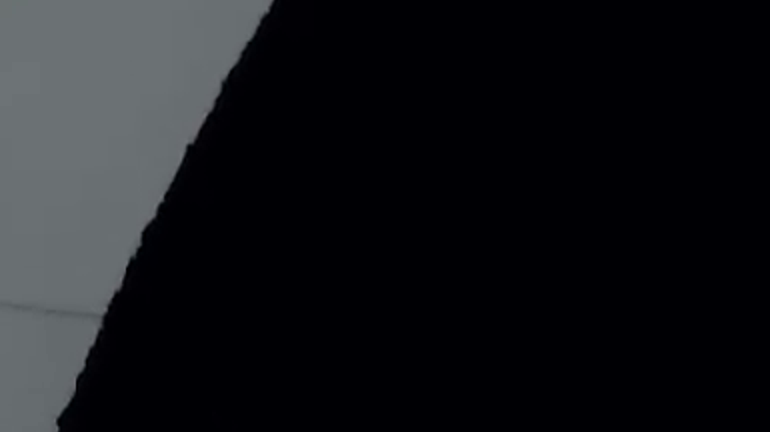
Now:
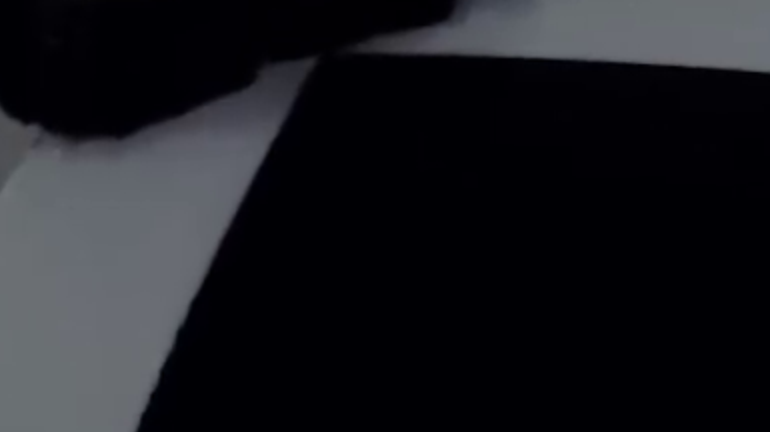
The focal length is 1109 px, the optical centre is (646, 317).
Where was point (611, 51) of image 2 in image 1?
out of view
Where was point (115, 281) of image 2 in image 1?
out of view
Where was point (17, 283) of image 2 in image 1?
out of view
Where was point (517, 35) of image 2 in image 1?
out of view
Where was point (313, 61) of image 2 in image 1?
out of view
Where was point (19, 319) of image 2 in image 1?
out of view
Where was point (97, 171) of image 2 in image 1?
out of view
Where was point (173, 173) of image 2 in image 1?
out of view
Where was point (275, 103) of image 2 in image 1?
out of view
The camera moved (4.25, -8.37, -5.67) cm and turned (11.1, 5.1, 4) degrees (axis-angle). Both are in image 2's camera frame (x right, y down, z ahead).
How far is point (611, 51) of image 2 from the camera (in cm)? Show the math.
Match in image 1: out of view, so can't triangulate
Depth ≈ 83.5 cm
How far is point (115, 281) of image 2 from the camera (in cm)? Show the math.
Match in image 1: out of view, so can't triangulate
Depth ≈ 57.6 cm
